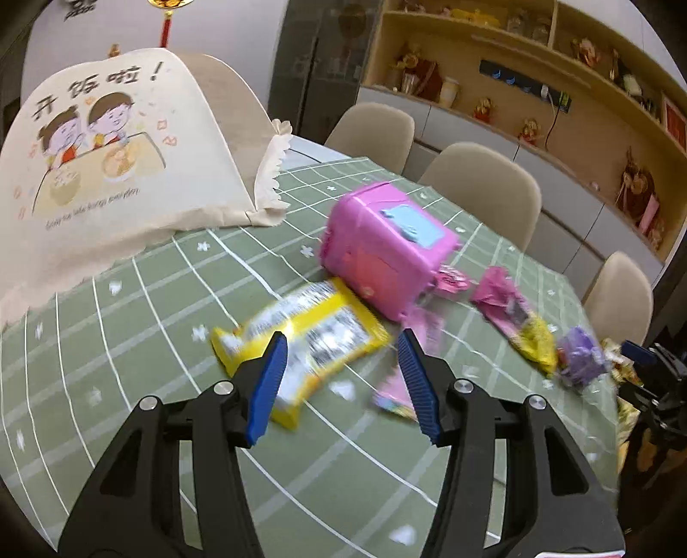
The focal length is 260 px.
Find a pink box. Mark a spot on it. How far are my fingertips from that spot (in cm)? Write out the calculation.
Where the fingertips would meet: at (341, 342), depth ≈ 13.1 cm
Pink box: at (382, 243), depth ≈ 18.0 cm
Forward = object depth - fingertip depth = 18.0 - 13.1 = 4.9 cm
Right of the fingertips ≈ 2.9 cm
Down from the fingertips ≈ -5.6 cm
Total distance = √(forward² + right² + down²) = √(4.9² + 2.9² + (-5.6)²) = 8.0 cm
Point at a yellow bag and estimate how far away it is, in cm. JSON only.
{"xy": [327, 326], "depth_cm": 17.3}
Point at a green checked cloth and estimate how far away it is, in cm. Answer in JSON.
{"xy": [351, 483], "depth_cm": 11.4}
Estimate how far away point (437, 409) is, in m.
0.069
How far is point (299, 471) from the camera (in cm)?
11.4
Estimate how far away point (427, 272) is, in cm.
17.0
